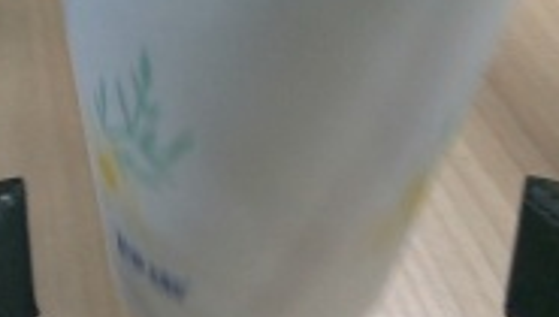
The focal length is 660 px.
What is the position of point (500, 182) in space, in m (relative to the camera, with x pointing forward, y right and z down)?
(0.227, 0.072, 0.008)

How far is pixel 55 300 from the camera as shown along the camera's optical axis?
0.199 m

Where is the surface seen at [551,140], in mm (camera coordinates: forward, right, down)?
(238, 93, -6)

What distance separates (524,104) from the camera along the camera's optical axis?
0.249m

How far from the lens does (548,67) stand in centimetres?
26.0

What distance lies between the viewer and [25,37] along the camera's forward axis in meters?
0.277

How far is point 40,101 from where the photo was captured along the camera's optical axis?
254mm

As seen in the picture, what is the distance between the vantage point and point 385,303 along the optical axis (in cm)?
19.9

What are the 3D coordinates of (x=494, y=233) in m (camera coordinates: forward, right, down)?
(0.214, 0.067, 0.024)

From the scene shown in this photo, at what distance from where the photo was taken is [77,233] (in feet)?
0.703

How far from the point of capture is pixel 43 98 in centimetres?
25.5

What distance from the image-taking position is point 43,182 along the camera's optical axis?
0.748 ft
